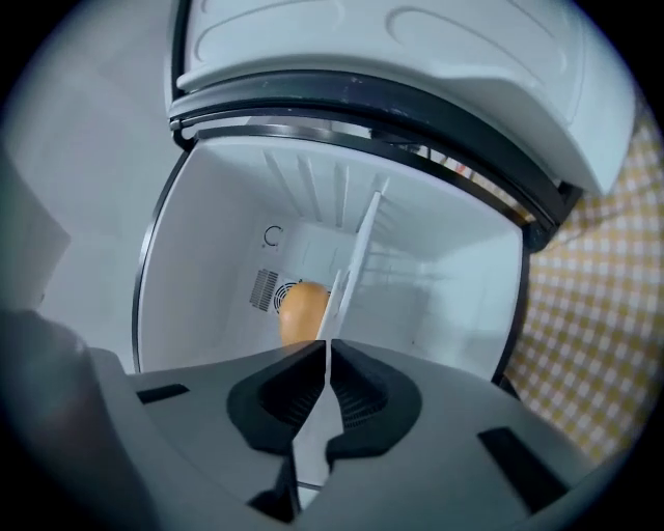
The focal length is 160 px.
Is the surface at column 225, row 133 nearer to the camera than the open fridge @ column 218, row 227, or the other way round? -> The surface at column 225, row 133
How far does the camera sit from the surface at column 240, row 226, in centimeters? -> 27.4 cm
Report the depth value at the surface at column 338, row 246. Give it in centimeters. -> 32.7 cm
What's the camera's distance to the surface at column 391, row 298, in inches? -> 12.3 in
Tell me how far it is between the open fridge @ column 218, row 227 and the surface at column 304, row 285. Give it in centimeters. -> 17.6 cm
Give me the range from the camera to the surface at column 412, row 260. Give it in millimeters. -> 316 mm
